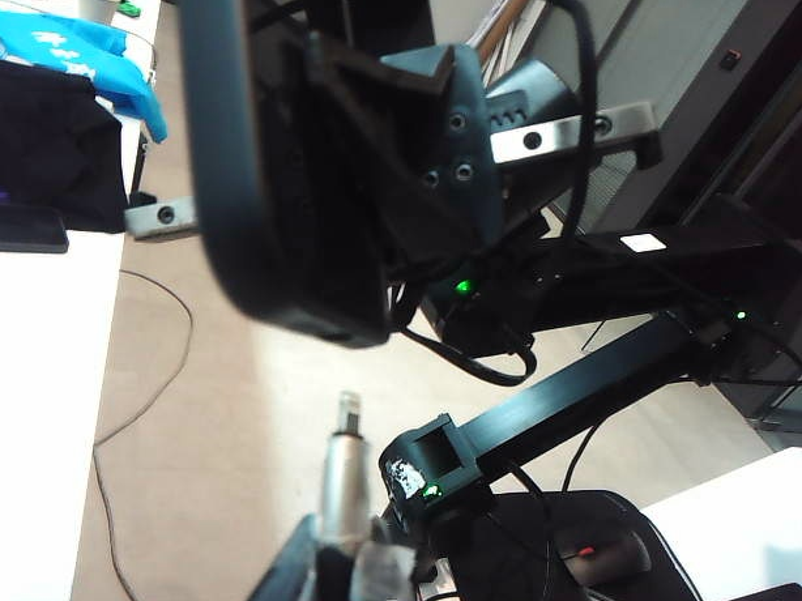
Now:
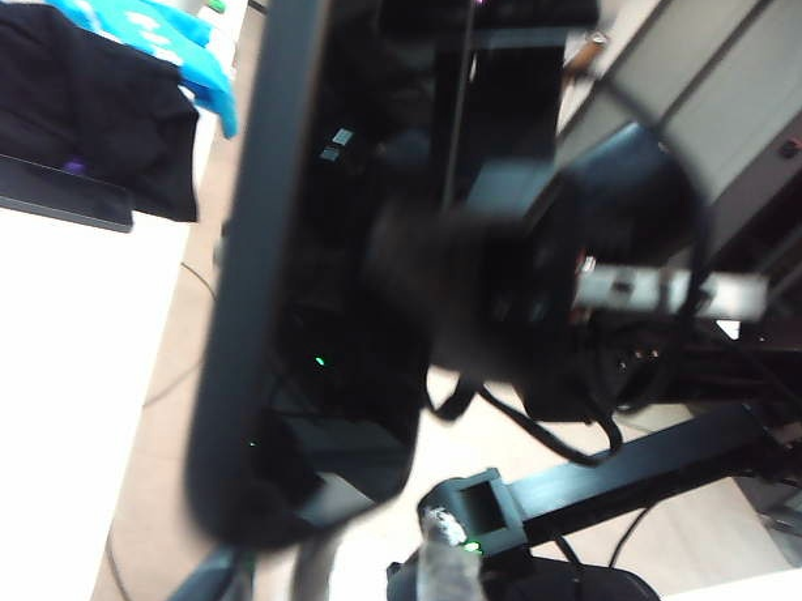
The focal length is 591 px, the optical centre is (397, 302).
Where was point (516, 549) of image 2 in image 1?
[472, 485]
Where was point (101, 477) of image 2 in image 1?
[66, 491]
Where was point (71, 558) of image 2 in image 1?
[47, 571]
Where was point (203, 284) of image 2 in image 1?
[171, 295]
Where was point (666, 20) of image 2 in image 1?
out of view
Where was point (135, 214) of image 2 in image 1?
[68, 234]
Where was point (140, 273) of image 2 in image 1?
[81, 290]
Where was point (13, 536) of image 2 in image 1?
out of view
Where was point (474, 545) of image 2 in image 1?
[433, 488]
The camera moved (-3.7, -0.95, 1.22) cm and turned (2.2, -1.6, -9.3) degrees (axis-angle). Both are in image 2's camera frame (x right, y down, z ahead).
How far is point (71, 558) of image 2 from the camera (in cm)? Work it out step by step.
Match in image 1: (47, 571)
Lens distortion: small
Without the rotation = (47, 571) rotated by (-2.2, 1.6, 9.3) degrees = (23, 535)
Disparity in x = 23 - 71 = -48 px
Pixels from centre = 23 - 397 = -374 px
Depth = (focal length × move right - pixels from centre × move ahead) / disparity = (591 × (-3.7) - (-374) × 1.22) / (-48) = (-2186.7 - (-456.28)) / (-48) = -1730.42 / (-48) = 36.1 cm
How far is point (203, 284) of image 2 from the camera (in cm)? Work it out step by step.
Match in image 1: (171, 295)
Lens distortion: small
Without the rotation = (171, 295) rotated by (-2.2, 1.6, 9.3) degrees = (192, 283)
Disparity in x = 192 - 203 = -11 px
Pixels from centre = 192 - 397 = -205 px
Depth = (focal length × move right - pixels from centre × move ahead) / disparity = (591 × (-3.7) - (-205) × 1.22) / (-11) = (-2186.7 - (-250.1)) / (-11) = -1936.6 / (-11) = 176.1 cm
